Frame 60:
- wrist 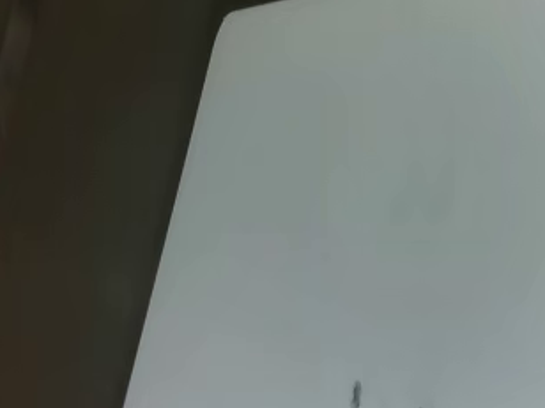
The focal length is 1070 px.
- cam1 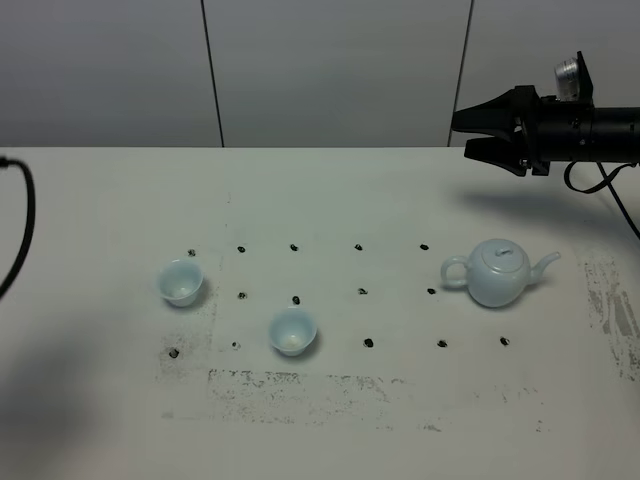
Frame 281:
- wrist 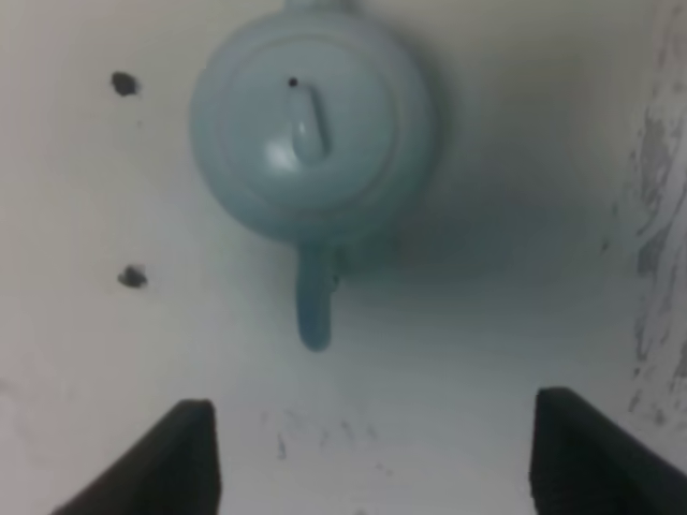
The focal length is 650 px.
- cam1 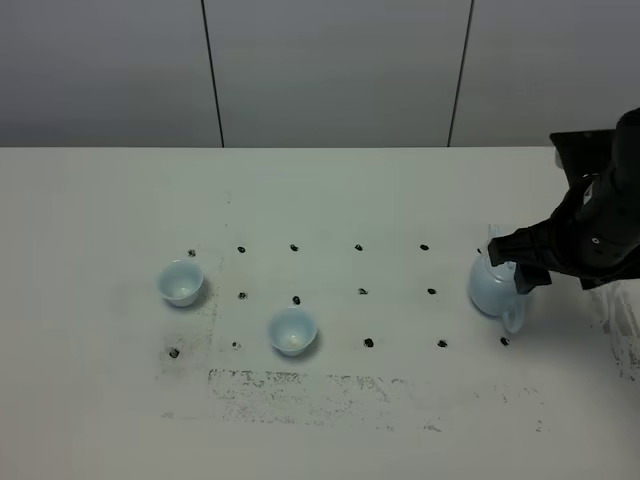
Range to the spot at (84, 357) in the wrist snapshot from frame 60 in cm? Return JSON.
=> {"answer_cm": 158.6}
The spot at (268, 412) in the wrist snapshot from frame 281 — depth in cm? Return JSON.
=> {"answer_cm": 25.4}
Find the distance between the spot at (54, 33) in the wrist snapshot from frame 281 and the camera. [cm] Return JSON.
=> {"answer_cm": 23.7}
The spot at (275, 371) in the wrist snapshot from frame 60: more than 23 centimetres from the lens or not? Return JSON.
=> {"answer": true}
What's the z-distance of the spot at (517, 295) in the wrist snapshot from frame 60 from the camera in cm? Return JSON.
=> {"answer_cm": 36.5}
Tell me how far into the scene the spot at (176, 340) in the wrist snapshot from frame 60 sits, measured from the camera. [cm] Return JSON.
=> {"answer_cm": 74.2}
